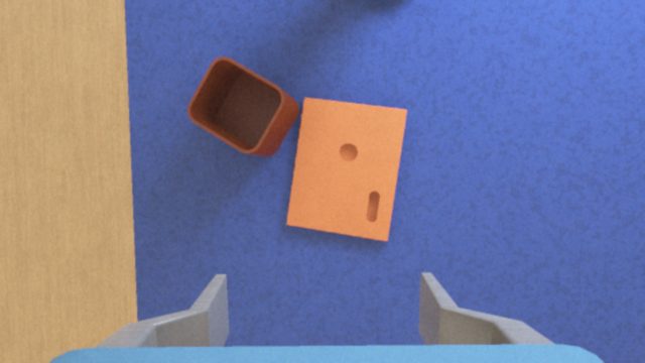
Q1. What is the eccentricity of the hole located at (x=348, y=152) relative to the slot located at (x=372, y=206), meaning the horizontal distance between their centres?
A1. 57 millimetres.

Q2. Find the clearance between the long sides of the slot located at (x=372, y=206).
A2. 10 millimetres.

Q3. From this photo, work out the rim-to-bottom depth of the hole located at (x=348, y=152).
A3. 6 millimetres.

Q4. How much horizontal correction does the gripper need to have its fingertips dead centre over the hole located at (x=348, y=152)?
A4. 73 millimetres.

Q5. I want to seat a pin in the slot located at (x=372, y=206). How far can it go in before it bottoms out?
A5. 8 millimetres.

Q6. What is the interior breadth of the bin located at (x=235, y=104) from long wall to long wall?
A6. 59 millimetres.

